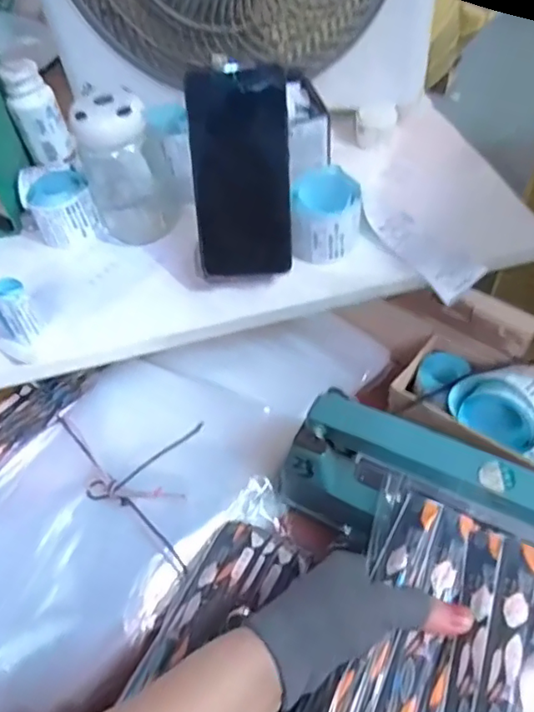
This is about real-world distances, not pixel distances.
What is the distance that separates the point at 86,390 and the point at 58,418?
0.122 feet

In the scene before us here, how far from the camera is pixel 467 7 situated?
148.8 cm

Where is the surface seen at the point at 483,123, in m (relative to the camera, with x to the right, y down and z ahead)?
(0.669, -0.718, 1.743)

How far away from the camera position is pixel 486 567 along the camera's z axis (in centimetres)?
36.0

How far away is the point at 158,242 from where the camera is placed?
552mm

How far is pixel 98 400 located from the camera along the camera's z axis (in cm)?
53.2

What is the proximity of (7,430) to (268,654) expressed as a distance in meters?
0.35

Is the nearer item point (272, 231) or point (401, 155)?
point (272, 231)

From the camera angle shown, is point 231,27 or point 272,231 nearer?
point 272,231

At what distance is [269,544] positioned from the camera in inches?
17.55

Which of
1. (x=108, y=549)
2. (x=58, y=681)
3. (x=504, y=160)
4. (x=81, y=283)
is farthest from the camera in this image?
(x=504, y=160)

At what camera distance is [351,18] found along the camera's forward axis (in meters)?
0.54

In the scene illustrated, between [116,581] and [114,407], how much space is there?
0.496ft

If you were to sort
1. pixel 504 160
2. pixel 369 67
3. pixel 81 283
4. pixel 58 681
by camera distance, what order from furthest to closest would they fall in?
1. pixel 504 160
2. pixel 369 67
3. pixel 81 283
4. pixel 58 681

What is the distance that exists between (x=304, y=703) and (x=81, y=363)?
30.6 centimetres

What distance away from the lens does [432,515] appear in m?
0.39

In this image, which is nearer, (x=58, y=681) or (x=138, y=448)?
(x=58, y=681)

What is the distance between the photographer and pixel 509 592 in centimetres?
34.7

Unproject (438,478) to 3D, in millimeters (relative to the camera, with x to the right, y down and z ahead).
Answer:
(123, 88, 406)

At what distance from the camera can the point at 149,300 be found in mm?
512

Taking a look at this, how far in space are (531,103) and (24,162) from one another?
1.52 meters

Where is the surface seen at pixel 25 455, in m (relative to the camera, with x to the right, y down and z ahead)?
(-0.225, 0.093, 0.526)

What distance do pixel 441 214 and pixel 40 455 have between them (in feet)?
1.44
